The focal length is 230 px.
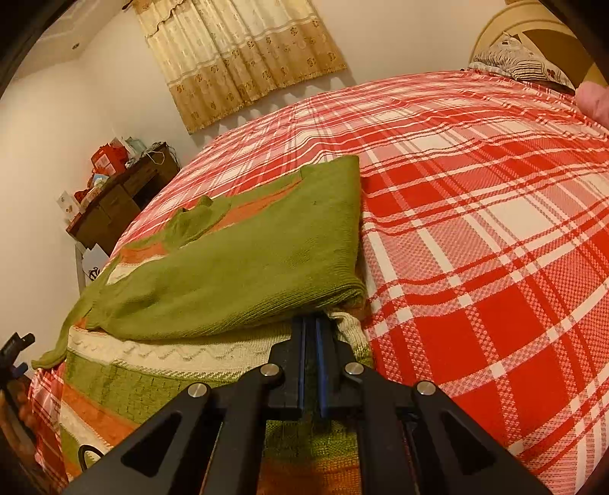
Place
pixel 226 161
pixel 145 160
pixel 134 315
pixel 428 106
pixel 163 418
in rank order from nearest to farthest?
pixel 163 418, pixel 134 315, pixel 428 106, pixel 226 161, pixel 145 160

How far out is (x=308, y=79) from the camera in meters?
1.564

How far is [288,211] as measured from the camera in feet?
0.624

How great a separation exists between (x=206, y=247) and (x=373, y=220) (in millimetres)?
147

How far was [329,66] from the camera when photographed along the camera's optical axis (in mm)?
1428

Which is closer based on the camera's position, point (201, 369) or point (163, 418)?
point (163, 418)

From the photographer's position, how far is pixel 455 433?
0.151ft

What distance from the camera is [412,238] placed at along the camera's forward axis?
0.470 ft

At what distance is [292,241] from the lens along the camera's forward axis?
0.511 feet

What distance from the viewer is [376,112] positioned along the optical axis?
15.63 inches

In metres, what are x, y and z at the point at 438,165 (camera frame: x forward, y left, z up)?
(0.194, -0.133, 0.097)

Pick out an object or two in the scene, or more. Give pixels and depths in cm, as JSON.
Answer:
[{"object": "red plaid bedspread", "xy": [476, 229], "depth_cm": 12.6}, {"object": "sweater", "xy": [244, 259], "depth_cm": 16.9}, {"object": "wooden desk", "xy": [118, 202], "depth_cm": 126.5}]

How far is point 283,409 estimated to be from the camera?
6.4cm

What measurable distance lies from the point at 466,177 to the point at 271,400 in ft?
0.731

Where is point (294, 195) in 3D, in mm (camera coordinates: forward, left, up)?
(205, 11, 59)

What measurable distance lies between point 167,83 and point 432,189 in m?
2.436

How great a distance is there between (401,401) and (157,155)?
7.906ft

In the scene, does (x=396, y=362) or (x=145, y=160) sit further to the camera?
(x=145, y=160)
